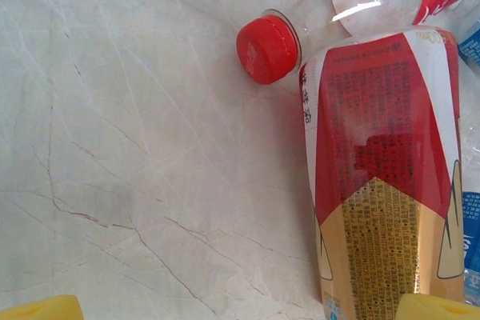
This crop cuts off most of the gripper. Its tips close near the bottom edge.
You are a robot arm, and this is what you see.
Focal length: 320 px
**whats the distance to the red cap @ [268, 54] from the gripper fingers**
I'd put it at 11.3 centimeters.

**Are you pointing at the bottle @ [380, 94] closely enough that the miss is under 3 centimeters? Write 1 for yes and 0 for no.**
0

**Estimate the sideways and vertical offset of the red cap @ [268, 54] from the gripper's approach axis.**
Move 1.4 centimeters to the right and 6.7 centimeters up.

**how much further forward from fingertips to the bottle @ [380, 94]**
6.5 centimeters more.

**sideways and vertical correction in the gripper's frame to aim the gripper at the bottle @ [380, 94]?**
To center the bottle @ [380, 94] on the tool axis, the gripper moves 5.8 centimeters to the right and 5.3 centimeters up.

